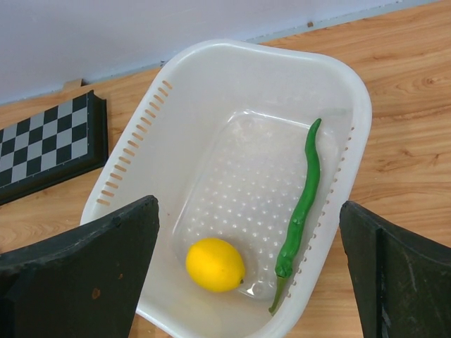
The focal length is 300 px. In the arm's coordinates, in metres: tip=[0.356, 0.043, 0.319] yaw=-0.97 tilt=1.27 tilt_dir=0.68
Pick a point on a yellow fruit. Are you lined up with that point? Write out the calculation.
Yellow fruit: pixel (214, 265)
Spot straight below the gripper: (315, 258)
Gap right in the image ≈ -0.125 m
Gap up in the image ≈ -0.010 m
Image right, in the arm's axes = (cos(yaw), sin(yaw)) = (cos(-0.97), sin(-0.97)) = (0.565, -0.825)
Image up, in the arm's axes = (-sin(yaw), cos(yaw)) = (0.825, 0.565)
Move = gap right · image right + gap up · image up = -0.125 · (0.565, -0.825) + (-0.010) · (0.825, 0.565) = (-0.079, 0.097) m
Goal = tip + move = (0.356, 0.043) + (-0.079, 0.097) = (0.277, 0.140) m
Distance to move = √((-0.079)² + 0.097²) = 0.125 m
Lined up (within 0.02 m)? 0.125 ≥ 0.02, so no
